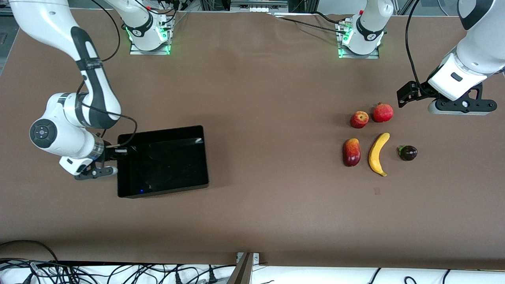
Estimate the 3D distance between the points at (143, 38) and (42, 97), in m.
0.54
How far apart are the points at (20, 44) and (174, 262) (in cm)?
131.4
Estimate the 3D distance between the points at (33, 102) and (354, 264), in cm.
153.4
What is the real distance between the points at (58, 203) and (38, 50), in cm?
78.1
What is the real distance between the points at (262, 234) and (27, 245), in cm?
89.4
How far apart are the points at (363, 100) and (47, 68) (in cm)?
149.8
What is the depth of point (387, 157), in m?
1.09
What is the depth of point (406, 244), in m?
0.98
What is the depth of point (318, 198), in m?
1.03
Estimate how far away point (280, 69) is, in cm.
123.1
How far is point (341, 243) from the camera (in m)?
0.98
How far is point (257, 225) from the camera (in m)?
1.00
